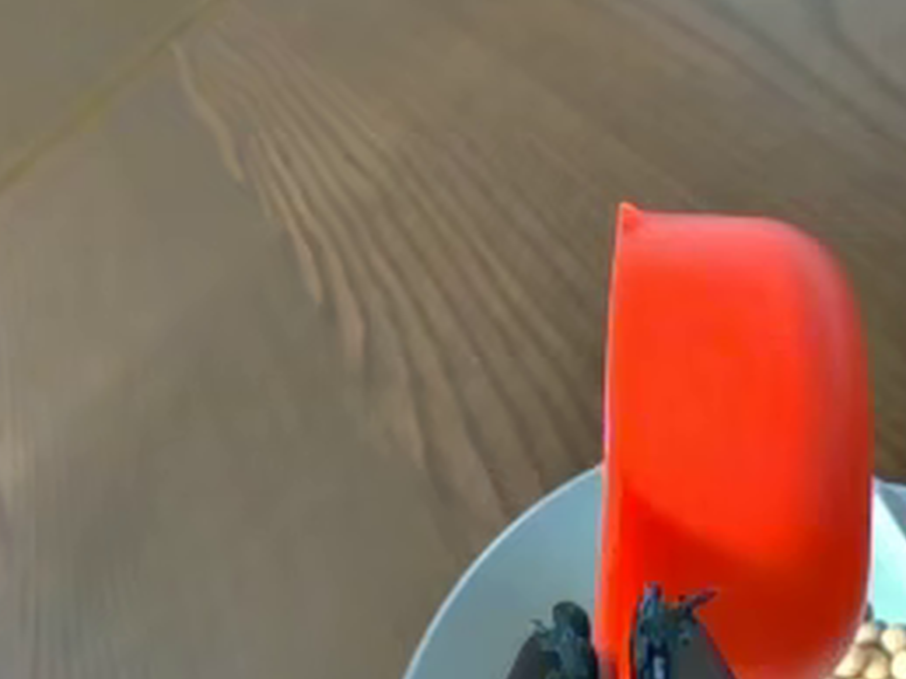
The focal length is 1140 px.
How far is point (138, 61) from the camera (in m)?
0.862
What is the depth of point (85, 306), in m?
0.637
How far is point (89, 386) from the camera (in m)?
0.576
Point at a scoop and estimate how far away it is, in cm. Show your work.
Pixel: (739, 439)
Edges: (606, 454), (868, 465)
Span in the image = √((868 − 606)² + (465 − 454)²) = 262 px
Physical span ≈ 2.7 cm
Depth = focal length × physical span ÷ span in the image = 1140 × 2.7 ÷ 262 = 11.7 cm
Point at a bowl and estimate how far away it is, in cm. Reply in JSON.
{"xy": [536, 565], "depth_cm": 24.5}
